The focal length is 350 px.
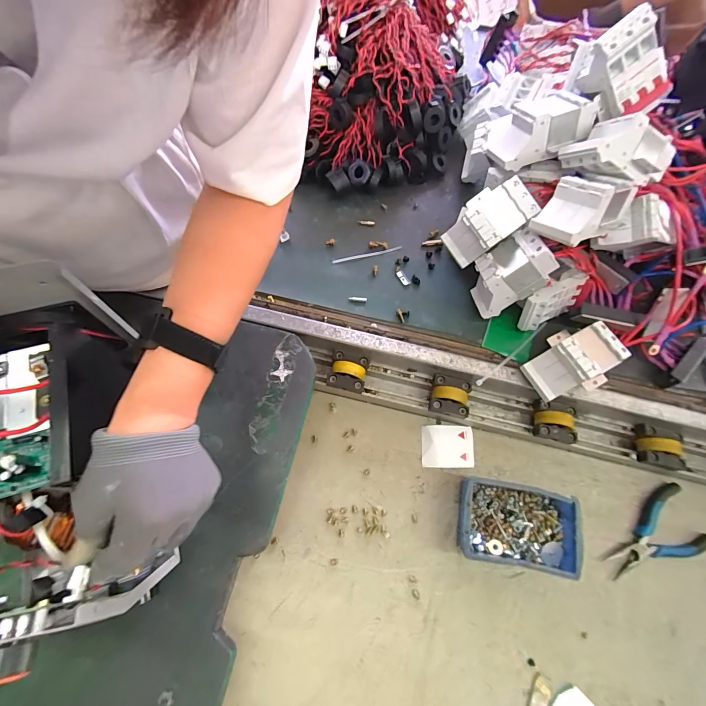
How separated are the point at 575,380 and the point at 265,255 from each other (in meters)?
0.390

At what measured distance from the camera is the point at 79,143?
22.9 cm

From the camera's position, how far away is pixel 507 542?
1.470 ft

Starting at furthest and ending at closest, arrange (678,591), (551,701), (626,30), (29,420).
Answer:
(678,591) → (551,701) → (626,30) → (29,420)

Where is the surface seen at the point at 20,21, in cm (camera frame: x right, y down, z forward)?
(-16.6, -16.5, 17.4)

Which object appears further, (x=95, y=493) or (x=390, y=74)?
(x=390, y=74)

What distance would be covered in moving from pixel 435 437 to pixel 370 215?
360 mm

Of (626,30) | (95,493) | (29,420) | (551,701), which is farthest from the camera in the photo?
(551,701)

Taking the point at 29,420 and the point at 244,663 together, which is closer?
the point at 29,420

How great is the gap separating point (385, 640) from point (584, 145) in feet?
2.052

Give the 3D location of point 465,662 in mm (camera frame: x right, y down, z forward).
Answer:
(135, 370, 425)

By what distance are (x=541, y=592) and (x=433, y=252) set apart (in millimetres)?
489

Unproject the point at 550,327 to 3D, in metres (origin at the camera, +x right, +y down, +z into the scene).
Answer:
(0.282, -0.037, 0.508)

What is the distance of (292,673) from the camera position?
41.2 centimetres

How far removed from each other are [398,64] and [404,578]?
27.10 inches

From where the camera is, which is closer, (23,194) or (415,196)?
(23,194)

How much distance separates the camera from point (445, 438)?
509 millimetres

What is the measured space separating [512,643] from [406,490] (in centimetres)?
21.4

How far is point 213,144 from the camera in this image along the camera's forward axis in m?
0.256

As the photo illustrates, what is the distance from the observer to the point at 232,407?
0.427 metres

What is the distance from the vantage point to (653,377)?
0.486 m

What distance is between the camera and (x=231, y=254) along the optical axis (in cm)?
29.0

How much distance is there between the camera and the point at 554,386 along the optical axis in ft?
1.470
